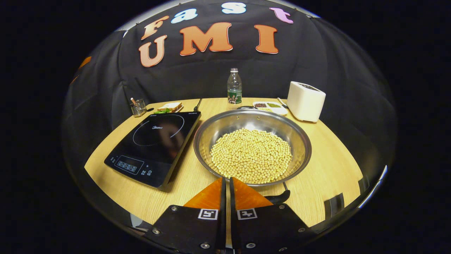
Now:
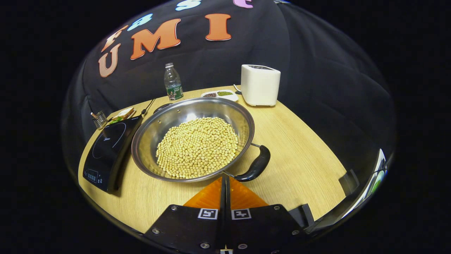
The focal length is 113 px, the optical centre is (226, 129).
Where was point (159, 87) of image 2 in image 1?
[206, 88]
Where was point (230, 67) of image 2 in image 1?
[276, 81]
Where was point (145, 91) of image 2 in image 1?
[191, 90]
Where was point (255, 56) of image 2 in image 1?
[298, 73]
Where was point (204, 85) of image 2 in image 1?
[252, 93]
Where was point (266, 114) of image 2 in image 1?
[309, 129]
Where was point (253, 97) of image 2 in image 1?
[302, 113]
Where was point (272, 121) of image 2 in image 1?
[314, 136]
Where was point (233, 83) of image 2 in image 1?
[278, 96]
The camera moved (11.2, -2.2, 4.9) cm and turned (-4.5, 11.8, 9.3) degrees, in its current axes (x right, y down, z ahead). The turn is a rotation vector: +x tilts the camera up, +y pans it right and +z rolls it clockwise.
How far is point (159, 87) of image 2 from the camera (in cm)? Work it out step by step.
In image 1: (206, 88)
Lens distortion: too large to triangulate
Estimated depth ~ 60.5 cm
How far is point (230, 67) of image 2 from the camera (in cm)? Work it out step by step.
In image 1: (276, 81)
Lens distortion: too large to triangulate
Estimated depth ~ 64.1 cm
